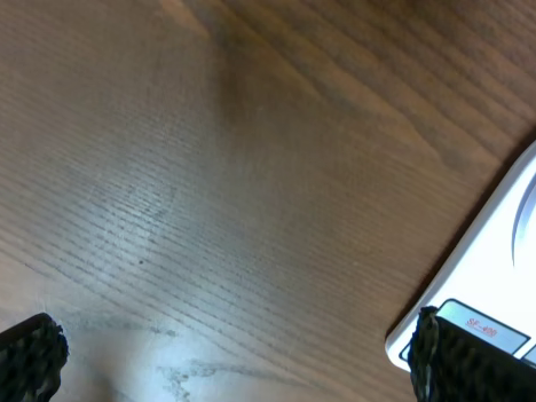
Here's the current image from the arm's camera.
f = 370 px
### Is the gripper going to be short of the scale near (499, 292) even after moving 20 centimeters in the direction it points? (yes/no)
no

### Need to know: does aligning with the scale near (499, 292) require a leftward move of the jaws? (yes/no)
no

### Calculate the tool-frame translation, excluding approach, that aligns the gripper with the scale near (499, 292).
right 16.4 centimeters, then down 7.7 centimeters

